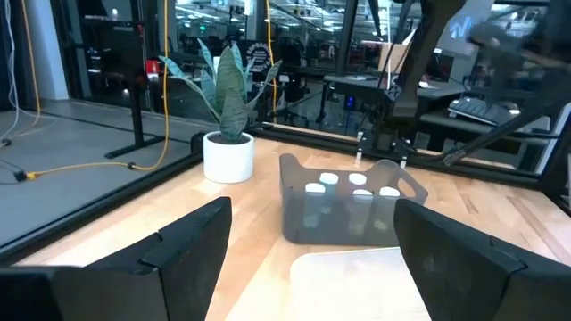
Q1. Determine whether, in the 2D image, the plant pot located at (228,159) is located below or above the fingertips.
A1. above

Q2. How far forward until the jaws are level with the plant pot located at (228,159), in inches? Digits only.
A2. 16.2

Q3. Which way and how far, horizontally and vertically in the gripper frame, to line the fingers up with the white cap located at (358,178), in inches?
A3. right by 3.9, down by 4.8

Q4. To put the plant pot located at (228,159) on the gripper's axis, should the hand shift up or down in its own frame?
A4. down

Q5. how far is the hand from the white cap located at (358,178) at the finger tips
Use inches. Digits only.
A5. 14.2

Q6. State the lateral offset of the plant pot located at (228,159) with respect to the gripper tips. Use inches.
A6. left by 4.8

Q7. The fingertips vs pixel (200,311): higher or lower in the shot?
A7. higher

